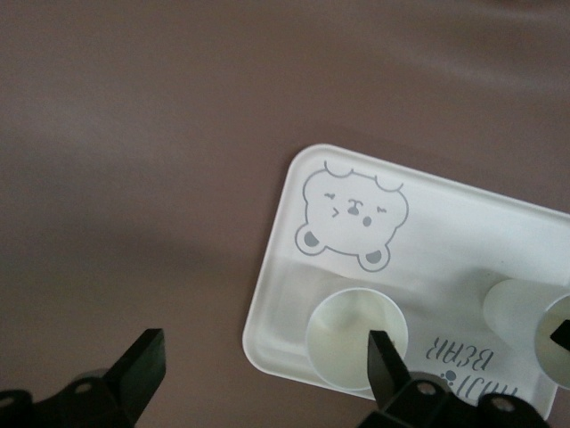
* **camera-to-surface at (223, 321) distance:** 33.2 centimeters
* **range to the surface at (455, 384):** 33.9 centimeters
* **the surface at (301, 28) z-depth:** 32.0 centimeters
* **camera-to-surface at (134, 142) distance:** 32.1 centimeters
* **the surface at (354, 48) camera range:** 32.2 centimeters
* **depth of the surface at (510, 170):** 33.2 centimeters
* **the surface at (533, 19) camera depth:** 32.5 centimeters
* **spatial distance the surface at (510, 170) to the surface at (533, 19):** 14.4 centimeters
